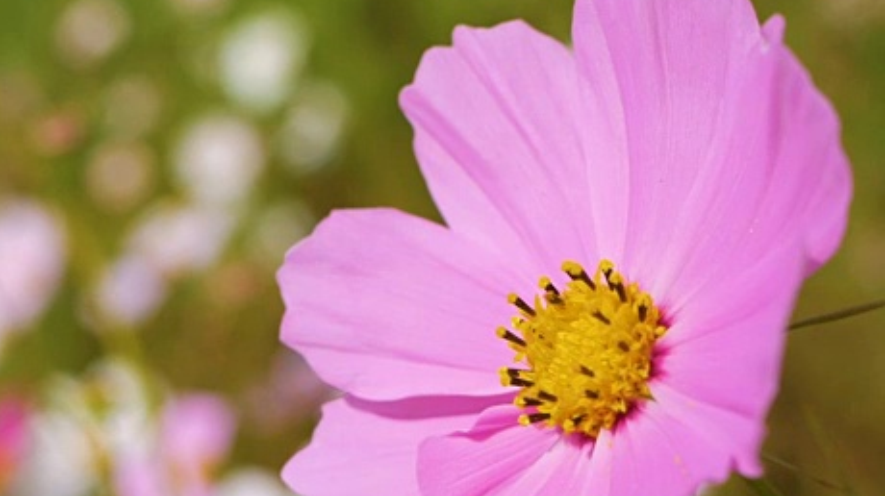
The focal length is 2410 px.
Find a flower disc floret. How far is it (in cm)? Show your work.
Pixel: (583, 350)
Endpoints: (547, 425), (620, 273)
Apparent size = sqrt((620 - 547)^2 + (425 - 273)^2) = 169 px
Real size ≈ 1.8 cm
Distance = focal length * real size / apparent size = 2410 * 1.8 / 169 = 25.7 cm
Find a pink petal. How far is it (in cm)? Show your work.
Pixel: (505, 145)
Endpoints: (466, 27), (545, 272)
Apparent size = sqrt((545 - 466)^2 + (272 - 27)^2) = 257 px
Real size ≈ 2.7 cm
Distance = focal length * real size / apparent size = 2410 * 2.7 / 257 = 25.3 cm
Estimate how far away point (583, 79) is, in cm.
25.0
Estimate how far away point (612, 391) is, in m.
0.25
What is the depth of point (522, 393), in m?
0.25
